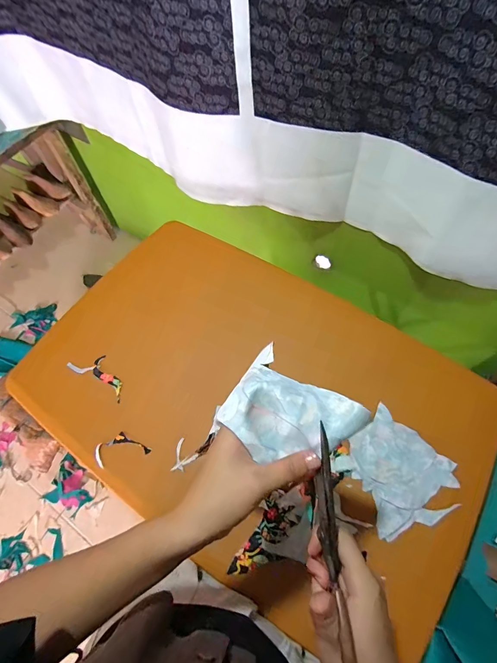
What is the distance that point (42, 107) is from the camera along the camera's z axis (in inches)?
41.20

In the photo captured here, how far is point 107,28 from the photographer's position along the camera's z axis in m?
0.703

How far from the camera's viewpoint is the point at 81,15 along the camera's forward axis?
0.741m

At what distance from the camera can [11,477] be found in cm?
119.0

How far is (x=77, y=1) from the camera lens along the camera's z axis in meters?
0.715

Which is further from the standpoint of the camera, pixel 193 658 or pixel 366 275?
pixel 366 275

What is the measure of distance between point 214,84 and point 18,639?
790mm

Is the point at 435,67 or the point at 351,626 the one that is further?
the point at 435,67

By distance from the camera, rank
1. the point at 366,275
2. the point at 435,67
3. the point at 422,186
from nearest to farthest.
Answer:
the point at 435,67 < the point at 422,186 < the point at 366,275

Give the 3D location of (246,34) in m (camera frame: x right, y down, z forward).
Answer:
(-0.003, -0.487, 0.565)

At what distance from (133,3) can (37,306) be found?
1225mm

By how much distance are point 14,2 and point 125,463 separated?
113.4 cm

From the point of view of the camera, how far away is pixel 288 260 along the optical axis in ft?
3.548

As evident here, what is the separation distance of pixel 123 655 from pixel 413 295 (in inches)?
36.06

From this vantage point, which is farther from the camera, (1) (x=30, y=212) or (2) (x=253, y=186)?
(1) (x=30, y=212)

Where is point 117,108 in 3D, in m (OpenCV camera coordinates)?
(-0.356, -0.608, 0.939)

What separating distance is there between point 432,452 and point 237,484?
40.0 cm

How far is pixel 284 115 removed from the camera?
2.144 feet

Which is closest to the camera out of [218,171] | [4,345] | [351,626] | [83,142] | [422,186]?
[351,626]

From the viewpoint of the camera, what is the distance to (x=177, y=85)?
0.665m

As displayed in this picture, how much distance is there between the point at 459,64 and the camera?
0.481 metres

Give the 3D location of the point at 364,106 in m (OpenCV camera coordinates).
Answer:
(0.201, -0.388, 0.595)

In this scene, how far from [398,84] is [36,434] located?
3.840 feet
